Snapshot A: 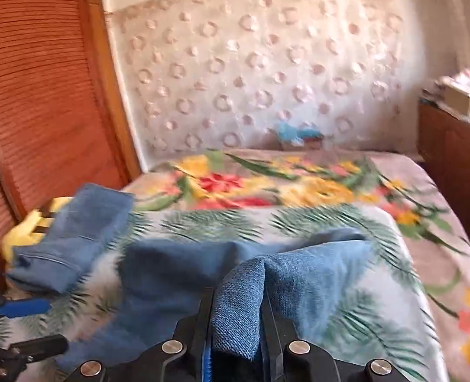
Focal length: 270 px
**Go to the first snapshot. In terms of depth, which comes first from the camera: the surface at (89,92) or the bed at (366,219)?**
the bed at (366,219)

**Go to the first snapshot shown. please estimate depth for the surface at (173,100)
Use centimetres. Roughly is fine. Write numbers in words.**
one hundred ninety-five centimetres

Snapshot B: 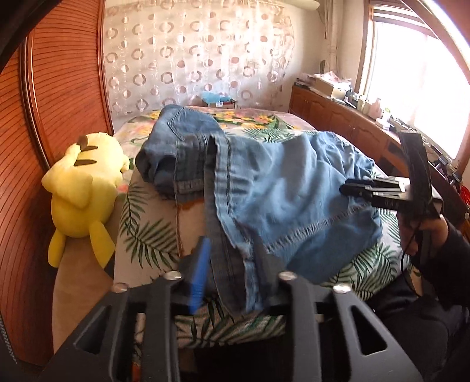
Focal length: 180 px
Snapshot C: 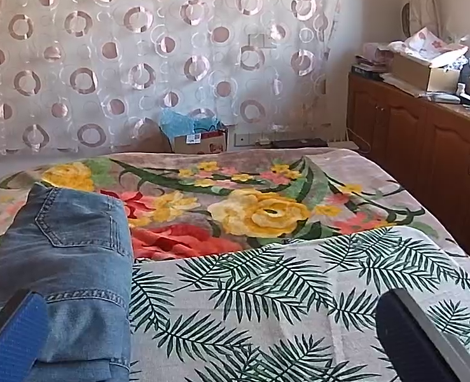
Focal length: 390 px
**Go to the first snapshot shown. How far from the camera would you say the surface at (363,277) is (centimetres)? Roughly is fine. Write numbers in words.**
twenty-six centimetres

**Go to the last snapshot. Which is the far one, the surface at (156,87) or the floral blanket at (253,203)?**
the surface at (156,87)

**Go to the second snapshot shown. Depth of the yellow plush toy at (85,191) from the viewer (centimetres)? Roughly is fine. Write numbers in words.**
thirty-four centimetres

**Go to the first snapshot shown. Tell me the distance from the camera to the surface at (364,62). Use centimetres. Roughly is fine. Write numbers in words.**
one hundred fifty-four centimetres

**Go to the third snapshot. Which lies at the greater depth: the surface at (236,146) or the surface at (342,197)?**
the surface at (236,146)

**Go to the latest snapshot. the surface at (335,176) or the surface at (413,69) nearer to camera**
the surface at (335,176)

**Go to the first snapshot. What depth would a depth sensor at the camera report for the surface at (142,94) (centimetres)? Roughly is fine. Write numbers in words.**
one hundred ninety-seven centimetres

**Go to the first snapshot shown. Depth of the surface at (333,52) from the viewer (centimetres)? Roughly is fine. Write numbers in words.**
one hundred fifty-eight centimetres

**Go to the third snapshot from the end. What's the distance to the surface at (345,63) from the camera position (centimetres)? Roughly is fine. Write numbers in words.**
one hundred fifty-nine centimetres

